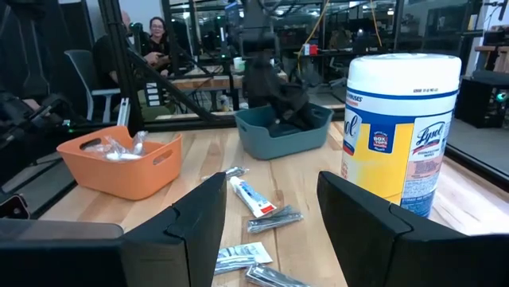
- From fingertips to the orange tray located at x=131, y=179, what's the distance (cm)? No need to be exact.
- roughly 36 cm
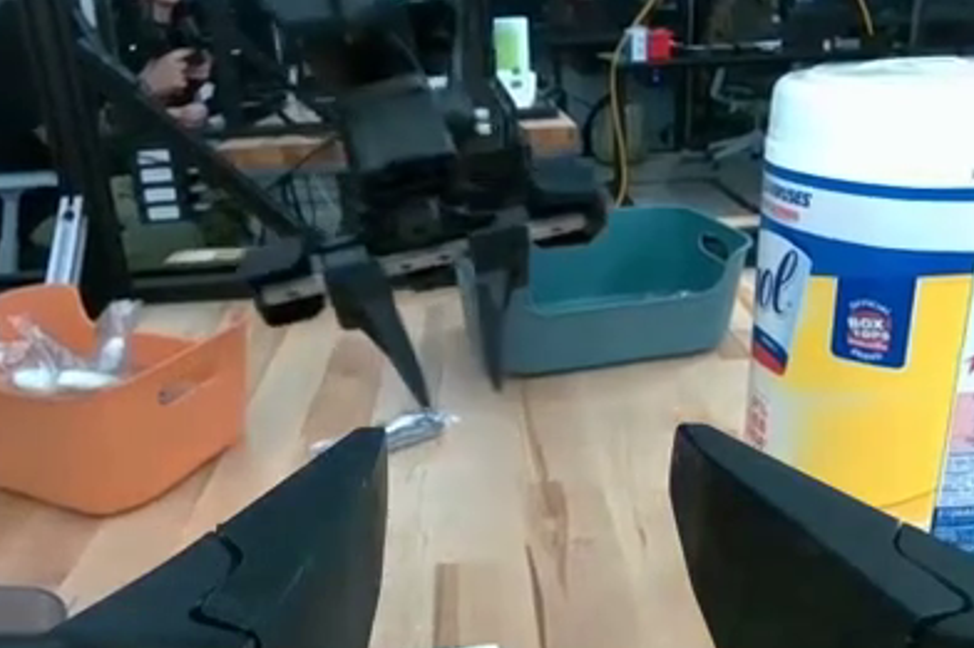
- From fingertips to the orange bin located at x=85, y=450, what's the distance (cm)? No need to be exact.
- roughly 37 cm
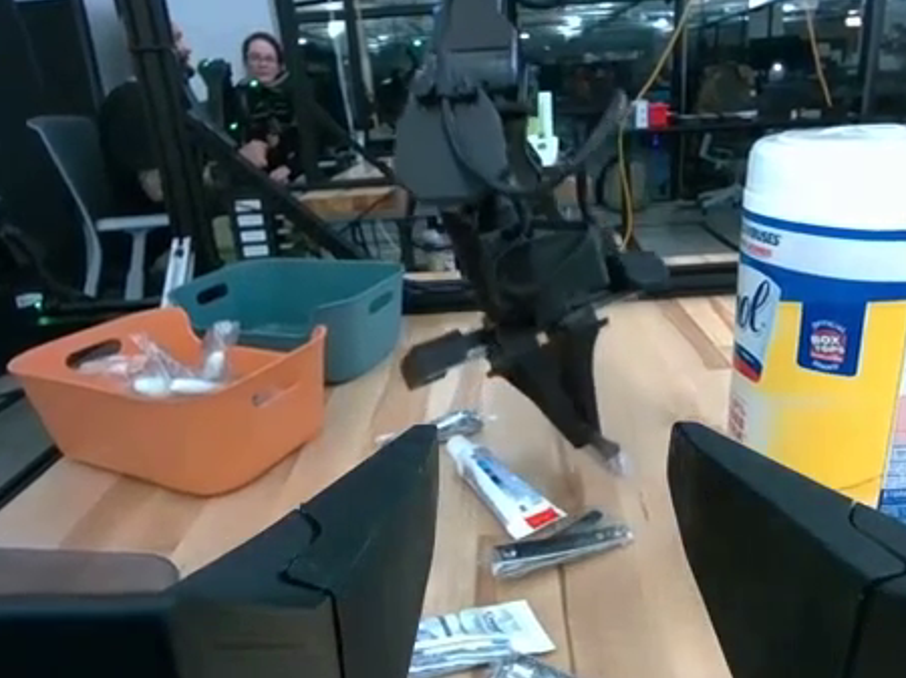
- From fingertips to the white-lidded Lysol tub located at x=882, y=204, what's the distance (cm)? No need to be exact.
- roughly 19 cm
